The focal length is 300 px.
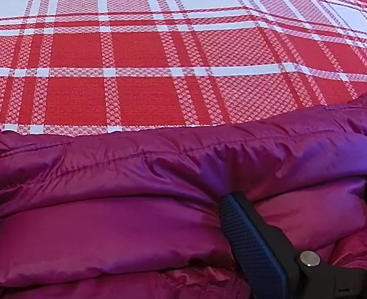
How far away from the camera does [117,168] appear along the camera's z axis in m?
0.101

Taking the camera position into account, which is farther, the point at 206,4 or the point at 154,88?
the point at 206,4

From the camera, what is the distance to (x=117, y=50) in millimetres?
163

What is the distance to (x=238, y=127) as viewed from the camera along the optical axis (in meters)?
0.122

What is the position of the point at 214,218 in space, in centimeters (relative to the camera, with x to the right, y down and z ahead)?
(1.2, 2.5, 10.8)

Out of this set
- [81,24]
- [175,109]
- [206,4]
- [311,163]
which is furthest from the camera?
[206,4]

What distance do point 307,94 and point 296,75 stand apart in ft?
0.053

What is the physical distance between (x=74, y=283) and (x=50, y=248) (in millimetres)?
13

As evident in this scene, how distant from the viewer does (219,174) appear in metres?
0.110

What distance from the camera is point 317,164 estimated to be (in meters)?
0.116

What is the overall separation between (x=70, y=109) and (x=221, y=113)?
0.245 ft

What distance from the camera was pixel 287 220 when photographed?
111 millimetres

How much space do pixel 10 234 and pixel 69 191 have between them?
26 mm

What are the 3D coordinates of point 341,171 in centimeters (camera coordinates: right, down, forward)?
(7.2, 1.2, 11.9)

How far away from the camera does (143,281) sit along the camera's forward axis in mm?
88

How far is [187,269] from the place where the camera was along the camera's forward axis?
0.313 ft

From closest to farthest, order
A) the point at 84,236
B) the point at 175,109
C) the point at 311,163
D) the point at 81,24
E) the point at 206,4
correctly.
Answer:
1. the point at 84,236
2. the point at 311,163
3. the point at 175,109
4. the point at 81,24
5. the point at 206,4

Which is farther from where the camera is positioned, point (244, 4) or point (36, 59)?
point (244, 4)

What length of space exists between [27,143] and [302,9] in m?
0.239

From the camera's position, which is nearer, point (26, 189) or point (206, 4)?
point (26, 189)

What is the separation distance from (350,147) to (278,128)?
3.7 centimetres

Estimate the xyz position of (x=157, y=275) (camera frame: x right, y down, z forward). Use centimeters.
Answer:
(-0.6, 4.1, 9.1)

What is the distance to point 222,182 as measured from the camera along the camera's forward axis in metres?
0.111
